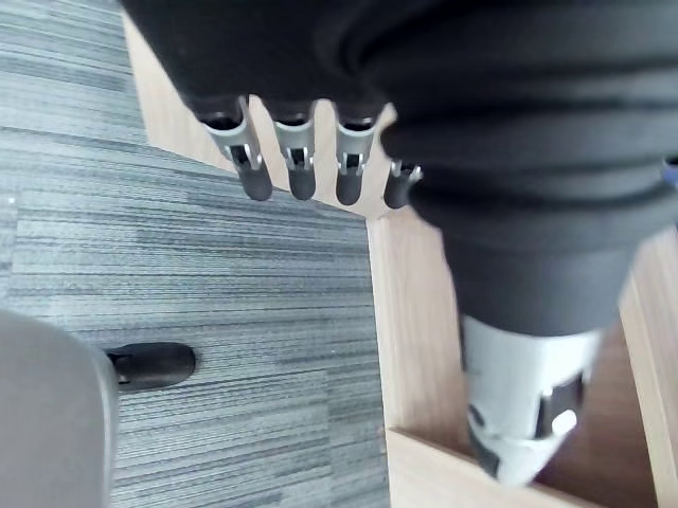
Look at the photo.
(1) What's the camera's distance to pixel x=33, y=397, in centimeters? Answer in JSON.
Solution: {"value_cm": 19.0}
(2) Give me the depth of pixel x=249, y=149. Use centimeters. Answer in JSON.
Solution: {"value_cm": 12.7}
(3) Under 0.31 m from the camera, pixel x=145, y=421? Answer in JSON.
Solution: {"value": false}
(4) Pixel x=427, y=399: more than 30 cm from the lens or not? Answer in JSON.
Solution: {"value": true}
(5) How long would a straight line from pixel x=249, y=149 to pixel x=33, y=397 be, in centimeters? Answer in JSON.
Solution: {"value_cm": 20.7}
